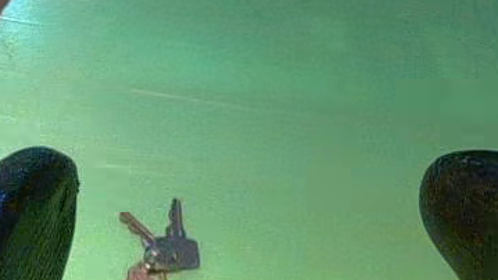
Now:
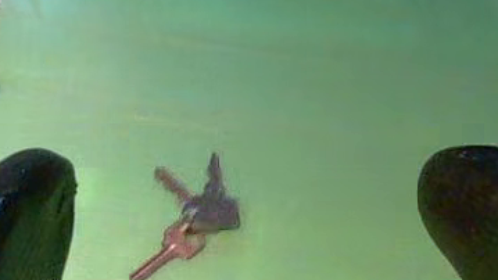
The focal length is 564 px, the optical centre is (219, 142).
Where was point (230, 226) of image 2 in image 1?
[190, 266]
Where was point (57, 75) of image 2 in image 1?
[29, 122]
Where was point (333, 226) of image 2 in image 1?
[285, 267]
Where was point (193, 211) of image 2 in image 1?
[155, 252]
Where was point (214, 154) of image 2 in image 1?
[175, 199]
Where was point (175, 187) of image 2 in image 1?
[139, 230]
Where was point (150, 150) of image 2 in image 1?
[115, 195]
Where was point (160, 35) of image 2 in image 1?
[128, 85]
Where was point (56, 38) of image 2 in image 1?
[29, 86]
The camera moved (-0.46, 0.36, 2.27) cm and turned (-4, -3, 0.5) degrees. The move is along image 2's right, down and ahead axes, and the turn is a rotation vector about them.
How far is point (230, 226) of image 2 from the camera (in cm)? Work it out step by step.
Match in image 1: (190, 266)
Lens distortion: small
Without the rotation = (190, 266) rotated by (4, 3, -0.5) degrees = (221, 225)
Shift in x = 221 - 230 = -9 px, too small to triangulate
Depth by eye ~ 25.8 cm
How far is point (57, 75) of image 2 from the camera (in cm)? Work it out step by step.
Match in image 1: (29, 122)
Lens distortion: small
Without the rotation = (29, 122) rotated by (4, 3, -0.5) degrees = (60, 85)
Shift in y = 85 - 75 = 10 px
Pixels from centre = 85 - 142 = -57 px
Depth = (focal length * move down - pixels from centre * move ahead) / shift = (564 * 0.36 - (-57) * 2.27) / 10 = (203.04 - (-129.39)) / 10 = 332.43 / 10 = 33.2 cm
